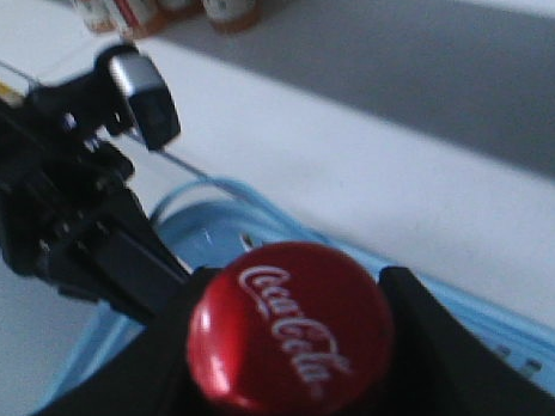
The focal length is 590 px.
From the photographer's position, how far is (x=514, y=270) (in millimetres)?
418

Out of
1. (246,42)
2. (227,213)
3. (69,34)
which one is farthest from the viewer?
(69,34)

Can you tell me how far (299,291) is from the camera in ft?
0.287

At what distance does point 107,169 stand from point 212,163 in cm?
27.9

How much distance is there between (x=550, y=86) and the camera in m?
0.515

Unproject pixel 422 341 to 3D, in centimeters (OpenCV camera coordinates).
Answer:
(2.2, 2.0, 8.9)

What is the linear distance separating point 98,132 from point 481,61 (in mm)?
407

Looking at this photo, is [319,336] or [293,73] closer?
[319,336]

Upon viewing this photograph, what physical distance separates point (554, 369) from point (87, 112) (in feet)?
0.921

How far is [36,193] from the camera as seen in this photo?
27.7 centimetres

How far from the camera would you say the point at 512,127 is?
0.511m

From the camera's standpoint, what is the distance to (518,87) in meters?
0.529

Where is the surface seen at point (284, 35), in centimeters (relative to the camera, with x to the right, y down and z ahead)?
(0.8, -20.8, 69.8)

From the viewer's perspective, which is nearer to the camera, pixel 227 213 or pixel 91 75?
pixel 91 75

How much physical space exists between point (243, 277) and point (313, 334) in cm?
1.3

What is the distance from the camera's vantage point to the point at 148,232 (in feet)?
0.930

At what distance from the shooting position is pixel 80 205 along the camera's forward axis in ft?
0.930

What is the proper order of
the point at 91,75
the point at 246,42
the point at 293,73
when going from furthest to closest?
the point at 246,42 → the point at 293,73 → the point at 91,75

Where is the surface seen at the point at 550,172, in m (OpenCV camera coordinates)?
(0.219, -0.028, 0.469)

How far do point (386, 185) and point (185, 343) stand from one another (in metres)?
0.430

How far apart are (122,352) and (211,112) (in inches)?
21.75

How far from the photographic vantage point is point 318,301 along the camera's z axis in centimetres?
8.7

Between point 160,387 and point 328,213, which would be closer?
point 160,387
